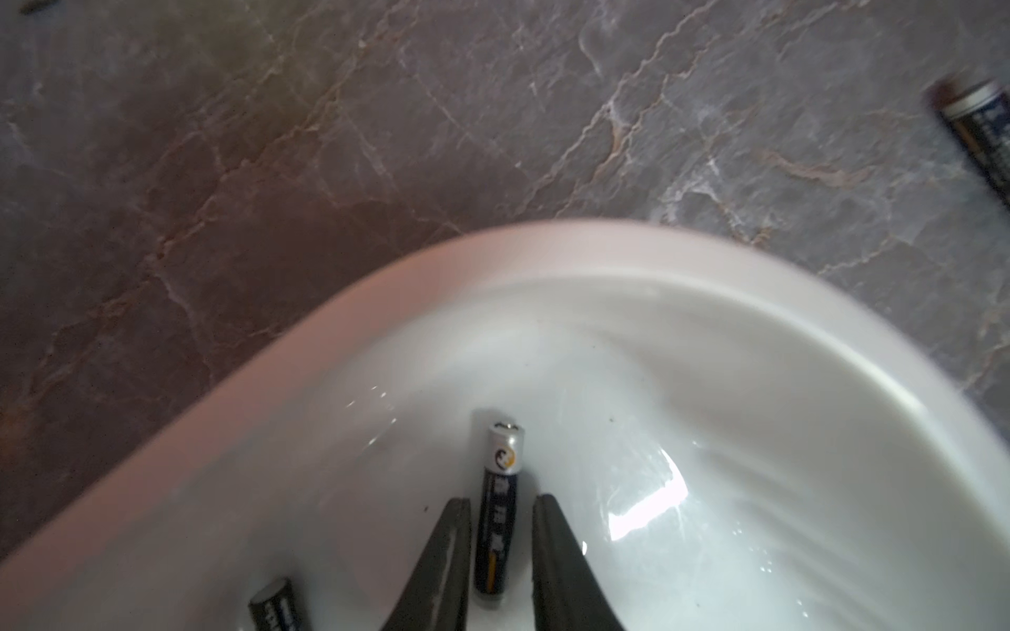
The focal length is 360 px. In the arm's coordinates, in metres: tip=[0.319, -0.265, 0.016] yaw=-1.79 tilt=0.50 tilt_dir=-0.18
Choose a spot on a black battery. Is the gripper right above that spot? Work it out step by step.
Black battery: at (503, 469)
Going straight down, the gripper lands at: (501, 511)
Offset right in the picture ≈ 0.001 m
Offset up in the picture ≈ 0.010 m
Picture right, in the arm's axes = (cos(yaw), sin(yaw)) = (cos(-1.79), sin(-1.79)) = (-0.217, -0.976)
Picture up, in the arm's axes = (-sin(yaw), cos(yaw)) = (0.976, -0.217)
Move = offset right · picture right + offset up · picture up = 0.001 · (-0.217, -0.976) + 0.010 · (0.976, -0.217) = (0.010, -0.003) m
Target = tip + move = (0.319, -0.265) + (0.010, -0.003) = (0.329, -0.268) m
Distance to move = √(0.010² + (-0.003)²) = 0.010 m
Lined up (within 0.02 m)? 0.010 < 0.02, so yes
